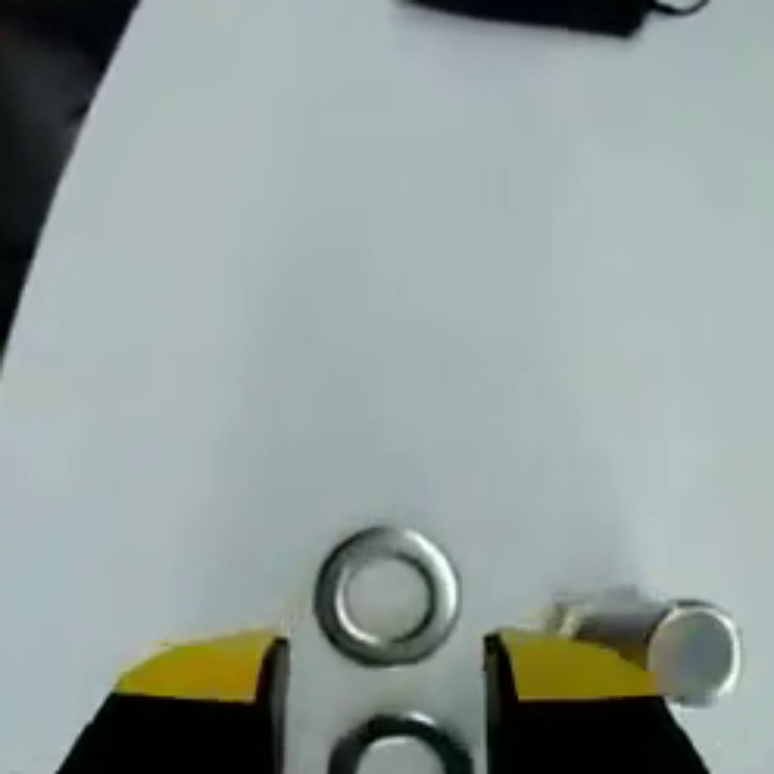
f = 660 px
depth from camera for the washer at column 369, row 547
Answer:
6 in
